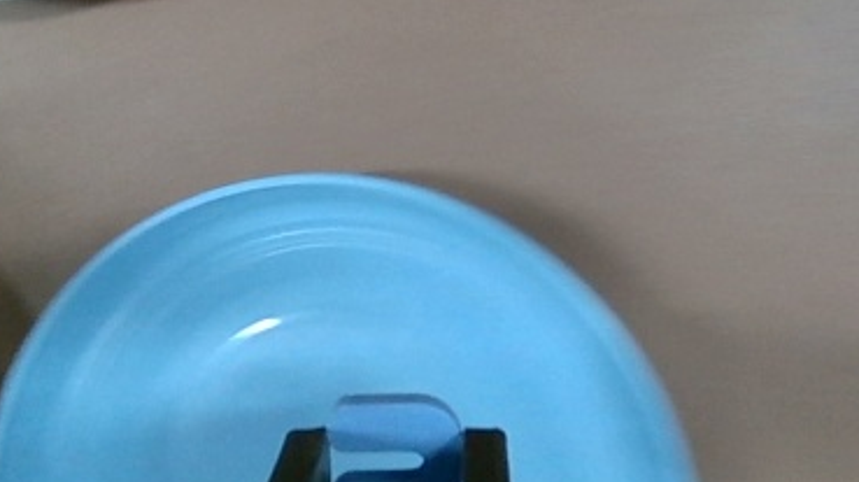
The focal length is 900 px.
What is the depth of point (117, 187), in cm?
27.9
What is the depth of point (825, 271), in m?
0.252
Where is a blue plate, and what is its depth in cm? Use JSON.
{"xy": [259, 303], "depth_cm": 25.4}
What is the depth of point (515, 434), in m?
0.245
